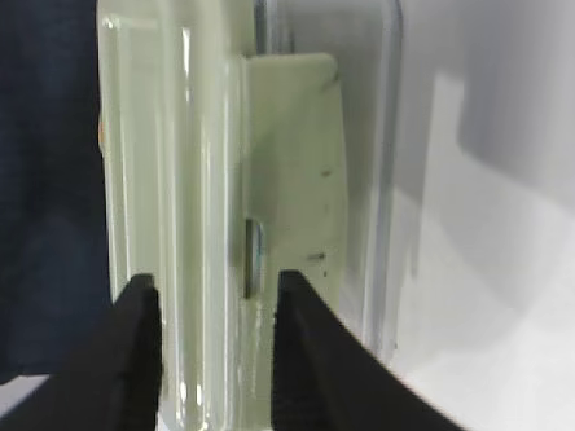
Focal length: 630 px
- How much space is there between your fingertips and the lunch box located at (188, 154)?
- 37 mm
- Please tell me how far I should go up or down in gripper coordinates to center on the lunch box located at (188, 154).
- 21 mm up
